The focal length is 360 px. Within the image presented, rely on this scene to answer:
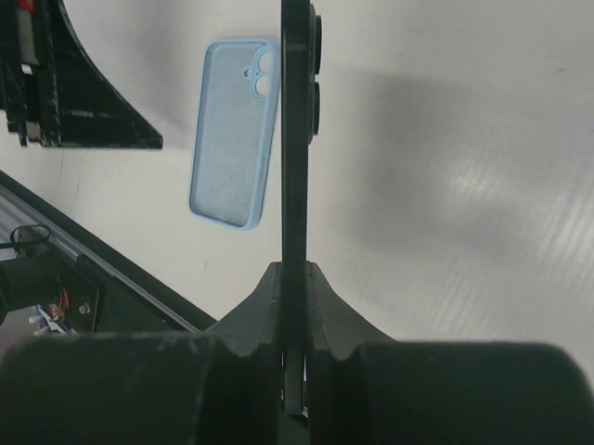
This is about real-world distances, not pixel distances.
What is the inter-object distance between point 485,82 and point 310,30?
6.45 inches

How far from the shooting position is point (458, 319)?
9.02 inches

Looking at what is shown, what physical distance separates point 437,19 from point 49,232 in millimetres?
505

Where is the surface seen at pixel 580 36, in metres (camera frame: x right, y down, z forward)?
(0.146, -0.099, 0.186)

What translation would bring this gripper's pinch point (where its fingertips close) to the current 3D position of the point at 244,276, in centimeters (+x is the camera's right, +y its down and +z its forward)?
(-4.5, 2.5, 16.5)

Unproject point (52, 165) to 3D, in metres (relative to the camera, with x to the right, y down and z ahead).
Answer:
(-0.317, -0.080, 0.463)

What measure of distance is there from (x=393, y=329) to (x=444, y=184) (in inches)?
4.11

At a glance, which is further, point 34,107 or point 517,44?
point 34,107

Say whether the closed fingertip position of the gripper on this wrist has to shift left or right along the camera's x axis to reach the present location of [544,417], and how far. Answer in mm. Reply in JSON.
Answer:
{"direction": "right", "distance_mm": 22}

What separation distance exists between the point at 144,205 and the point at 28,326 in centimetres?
35.2

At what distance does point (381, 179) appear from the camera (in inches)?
9.67

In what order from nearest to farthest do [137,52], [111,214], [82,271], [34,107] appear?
[34,107], [137,52], [111,214], [82,271]

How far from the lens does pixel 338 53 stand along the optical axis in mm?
253

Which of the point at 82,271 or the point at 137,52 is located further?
the point at 82,271

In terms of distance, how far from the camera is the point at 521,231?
20.7cm

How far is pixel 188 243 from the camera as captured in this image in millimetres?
346

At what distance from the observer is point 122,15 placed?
364 millimetres

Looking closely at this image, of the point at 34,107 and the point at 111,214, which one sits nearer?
the point at 34,107

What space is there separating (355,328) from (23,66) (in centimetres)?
26.0

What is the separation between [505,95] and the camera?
0.205 metres

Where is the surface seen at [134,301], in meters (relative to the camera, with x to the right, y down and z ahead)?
(-0.179, 0.081, 0.393)

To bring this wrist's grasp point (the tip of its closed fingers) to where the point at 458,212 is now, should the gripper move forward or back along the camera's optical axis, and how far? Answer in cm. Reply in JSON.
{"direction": "forward", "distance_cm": 7.4}

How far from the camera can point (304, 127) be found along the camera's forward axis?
97 mm

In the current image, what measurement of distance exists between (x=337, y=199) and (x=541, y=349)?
0.764 feet

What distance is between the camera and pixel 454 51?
21.6 cm

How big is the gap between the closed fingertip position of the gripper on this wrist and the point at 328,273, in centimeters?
12.8

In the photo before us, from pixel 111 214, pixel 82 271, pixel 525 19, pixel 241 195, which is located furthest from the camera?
pixel 82 271
